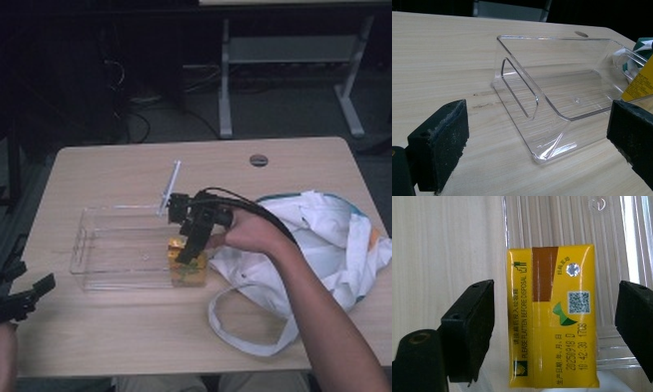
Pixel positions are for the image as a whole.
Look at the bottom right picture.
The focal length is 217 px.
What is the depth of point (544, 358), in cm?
9.5
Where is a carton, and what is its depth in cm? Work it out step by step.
Pixel: (553, 312)
Edge pixels: (508, 318), (595, 315)
Size in the image = sqrt((595 - 508)^2 + (318 - 315)^2) = 87 px
Real size: about 3.8 cm
Distance from the camera = focal length * real size / size in the image = 217 * 3.8 / 87 = 9.5 cm
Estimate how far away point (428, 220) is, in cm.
22.4
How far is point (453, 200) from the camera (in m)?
0.224
